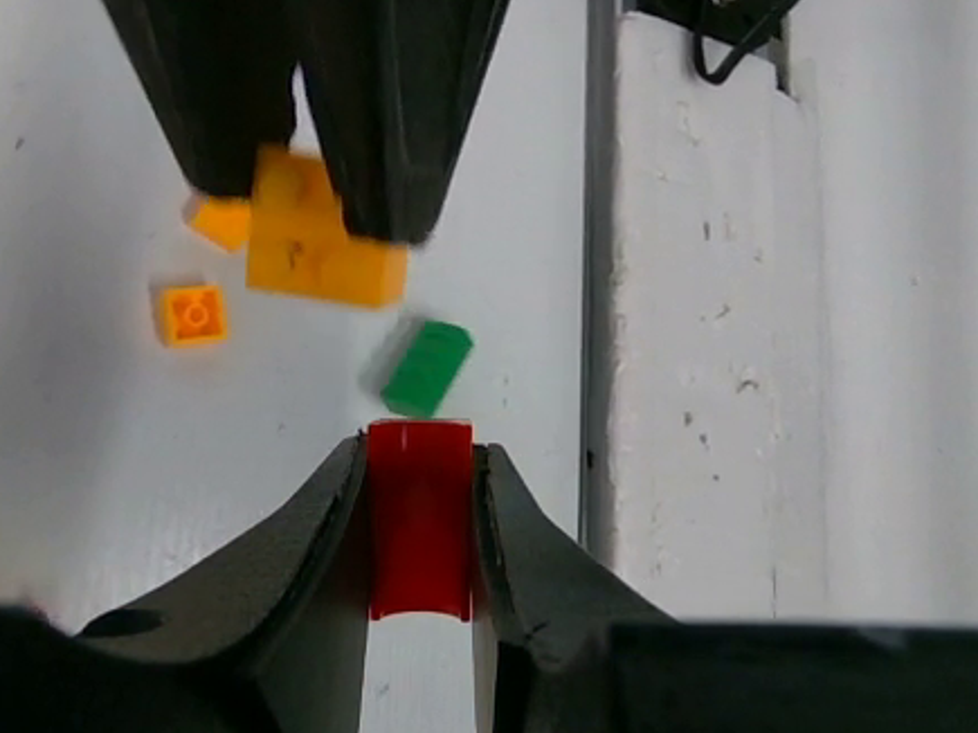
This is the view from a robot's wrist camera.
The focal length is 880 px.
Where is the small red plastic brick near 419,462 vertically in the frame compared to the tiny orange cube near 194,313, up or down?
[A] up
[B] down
B
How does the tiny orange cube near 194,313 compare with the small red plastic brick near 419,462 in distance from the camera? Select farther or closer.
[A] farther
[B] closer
A
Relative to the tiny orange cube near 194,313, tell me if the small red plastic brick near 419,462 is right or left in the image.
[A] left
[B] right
B
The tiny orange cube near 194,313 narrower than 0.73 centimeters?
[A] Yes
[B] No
B
